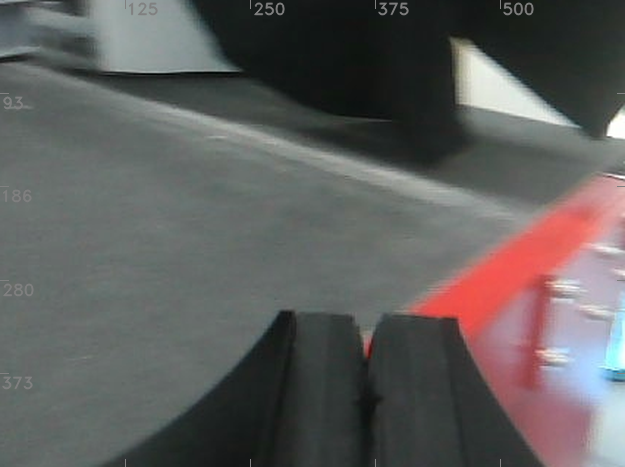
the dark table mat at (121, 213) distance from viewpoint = 574 mm
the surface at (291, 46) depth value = 634 mm
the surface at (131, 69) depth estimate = 975 mm
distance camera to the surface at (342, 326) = 120 mm
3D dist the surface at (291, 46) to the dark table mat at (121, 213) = 207 mm
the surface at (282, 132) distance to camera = 790 mm
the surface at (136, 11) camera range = 956 mm
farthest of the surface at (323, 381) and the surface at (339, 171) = The surface at (339, 171)
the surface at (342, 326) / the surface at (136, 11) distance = 921 mm
